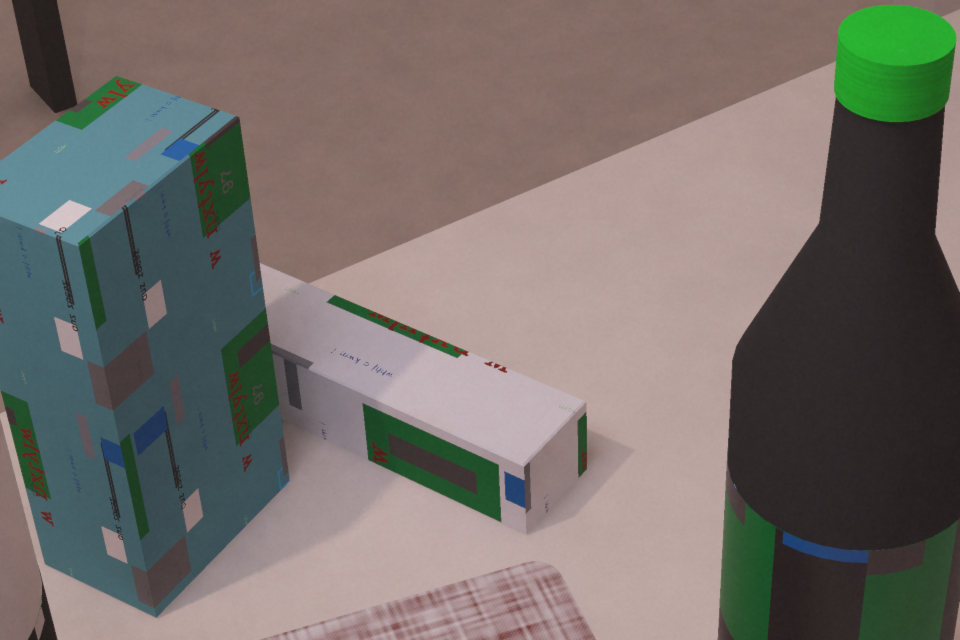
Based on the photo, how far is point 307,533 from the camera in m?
0.812

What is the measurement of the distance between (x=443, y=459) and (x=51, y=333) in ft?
0.590

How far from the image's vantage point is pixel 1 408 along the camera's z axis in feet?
7.428

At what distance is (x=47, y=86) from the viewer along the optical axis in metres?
2.703

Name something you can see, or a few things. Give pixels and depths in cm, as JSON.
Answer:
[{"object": "box", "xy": [136, 341], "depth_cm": 70.9}]

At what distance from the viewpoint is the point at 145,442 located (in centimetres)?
73.4

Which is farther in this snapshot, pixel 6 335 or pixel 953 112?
pixel 953 112

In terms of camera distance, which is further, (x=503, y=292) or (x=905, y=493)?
(x=503, y=292)

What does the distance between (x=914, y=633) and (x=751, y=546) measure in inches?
2.26

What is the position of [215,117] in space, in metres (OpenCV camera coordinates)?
(-0.094, -0.072, 0.719)

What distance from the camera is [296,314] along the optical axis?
85.9 cm

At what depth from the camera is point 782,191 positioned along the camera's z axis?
38.55 inches

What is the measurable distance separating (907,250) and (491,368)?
0.304 meters

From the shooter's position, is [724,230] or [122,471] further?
[724,230]

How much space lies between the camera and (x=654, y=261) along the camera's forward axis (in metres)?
0.940

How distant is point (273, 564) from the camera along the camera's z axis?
0.799 metres

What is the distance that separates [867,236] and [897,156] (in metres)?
0.026

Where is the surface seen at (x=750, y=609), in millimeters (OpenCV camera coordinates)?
(84, 90, 626)
